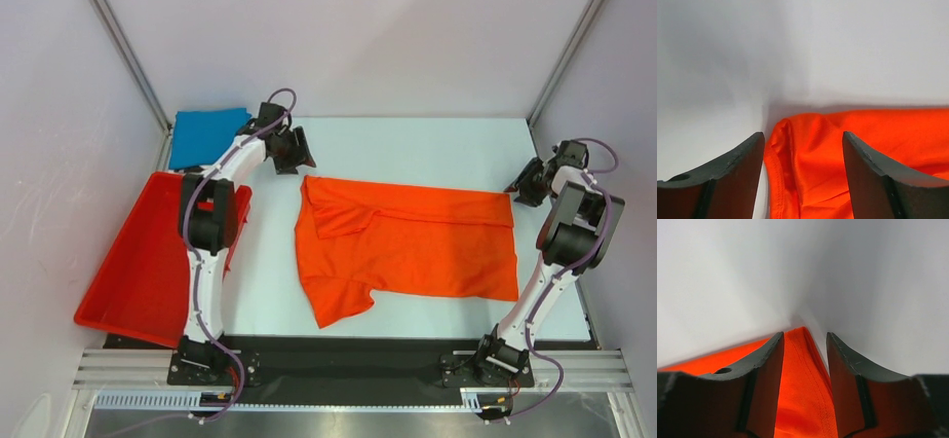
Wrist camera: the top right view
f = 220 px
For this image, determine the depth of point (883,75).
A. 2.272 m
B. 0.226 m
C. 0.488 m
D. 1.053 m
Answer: B.
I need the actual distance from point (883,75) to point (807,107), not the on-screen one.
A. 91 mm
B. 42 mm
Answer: A.
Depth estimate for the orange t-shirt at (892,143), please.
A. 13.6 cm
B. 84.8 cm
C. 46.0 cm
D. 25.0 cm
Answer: D.
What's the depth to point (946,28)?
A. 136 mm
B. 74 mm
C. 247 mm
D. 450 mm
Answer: C.
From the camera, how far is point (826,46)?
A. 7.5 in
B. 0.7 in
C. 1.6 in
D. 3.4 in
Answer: A.
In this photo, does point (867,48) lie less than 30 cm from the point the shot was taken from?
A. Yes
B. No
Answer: A.
